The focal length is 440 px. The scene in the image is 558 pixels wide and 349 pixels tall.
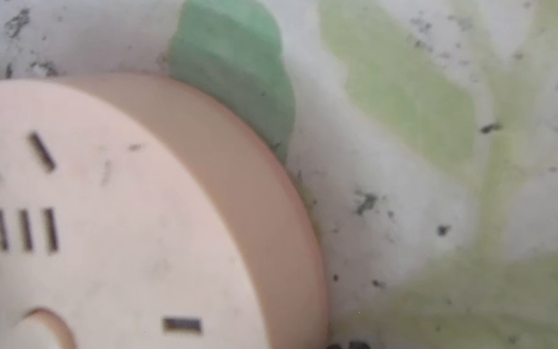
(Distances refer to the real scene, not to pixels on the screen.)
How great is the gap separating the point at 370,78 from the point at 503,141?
0.097 ft

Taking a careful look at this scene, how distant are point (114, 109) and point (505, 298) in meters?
0.083

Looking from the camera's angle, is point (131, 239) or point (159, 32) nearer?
point (131, 239)

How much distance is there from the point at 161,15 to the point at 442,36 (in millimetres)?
67

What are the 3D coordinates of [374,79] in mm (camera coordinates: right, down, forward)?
(21, -19, 89)

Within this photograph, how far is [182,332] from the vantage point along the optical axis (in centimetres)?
8.5

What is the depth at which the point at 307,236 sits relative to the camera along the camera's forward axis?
9.7cm

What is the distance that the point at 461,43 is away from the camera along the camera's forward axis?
80mm

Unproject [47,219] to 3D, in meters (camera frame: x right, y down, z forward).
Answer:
(-0.043, 0.007, 0.093)

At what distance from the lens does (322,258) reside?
0.101 meters

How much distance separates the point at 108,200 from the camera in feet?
0.283

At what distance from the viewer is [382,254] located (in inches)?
3.81

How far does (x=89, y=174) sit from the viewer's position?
8.7cm

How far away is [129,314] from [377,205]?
0.170 feet

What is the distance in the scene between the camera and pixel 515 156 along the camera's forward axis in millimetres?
81

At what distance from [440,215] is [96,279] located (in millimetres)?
68

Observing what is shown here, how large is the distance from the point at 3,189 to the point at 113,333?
34 millimetres

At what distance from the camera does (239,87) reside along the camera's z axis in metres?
0.103

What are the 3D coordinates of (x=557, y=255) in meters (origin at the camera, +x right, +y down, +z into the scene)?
(0.056, 0.015, 0.081)

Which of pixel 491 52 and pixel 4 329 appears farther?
pixel 4 329
